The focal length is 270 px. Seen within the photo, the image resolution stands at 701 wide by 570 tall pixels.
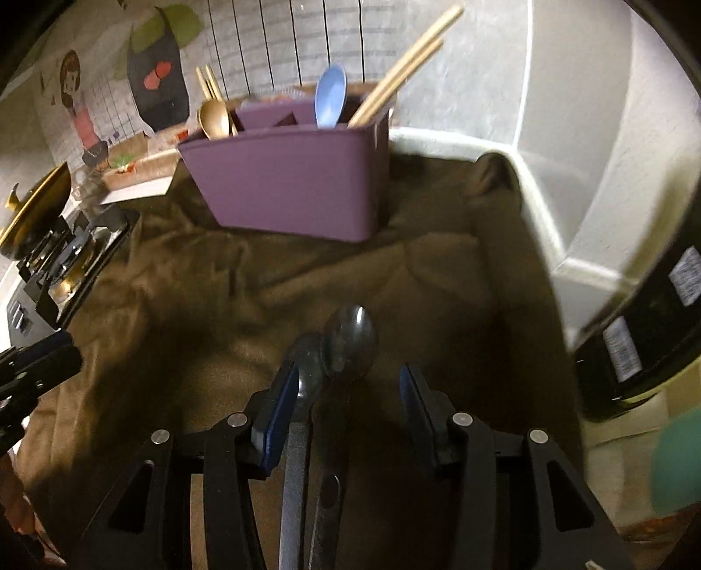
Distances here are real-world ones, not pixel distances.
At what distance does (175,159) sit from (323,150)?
41.1cm

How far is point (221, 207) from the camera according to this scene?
238mm

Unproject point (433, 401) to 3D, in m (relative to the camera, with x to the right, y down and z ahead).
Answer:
(0.030, 0.036, 0.085)

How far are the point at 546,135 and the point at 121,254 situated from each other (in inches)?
19.11

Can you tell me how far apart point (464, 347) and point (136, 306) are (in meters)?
0.288

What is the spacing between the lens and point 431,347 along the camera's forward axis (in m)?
0.164

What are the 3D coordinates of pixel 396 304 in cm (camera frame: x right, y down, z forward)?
(3.3, 0.5, 18.5)

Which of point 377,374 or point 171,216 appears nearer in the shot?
point 377,374

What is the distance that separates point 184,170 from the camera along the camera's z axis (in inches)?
13.10

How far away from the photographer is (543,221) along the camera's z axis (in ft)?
0.545

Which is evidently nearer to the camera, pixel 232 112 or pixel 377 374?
pixel 377 374

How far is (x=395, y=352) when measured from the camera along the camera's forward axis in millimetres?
166

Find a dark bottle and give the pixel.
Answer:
[649,325]

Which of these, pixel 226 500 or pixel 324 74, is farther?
pixel 324 74

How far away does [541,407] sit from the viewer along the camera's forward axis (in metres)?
0.101

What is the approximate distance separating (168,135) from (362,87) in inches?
14.51

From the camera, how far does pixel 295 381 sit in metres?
0.105

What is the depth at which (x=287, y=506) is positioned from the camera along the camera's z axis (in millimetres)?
110
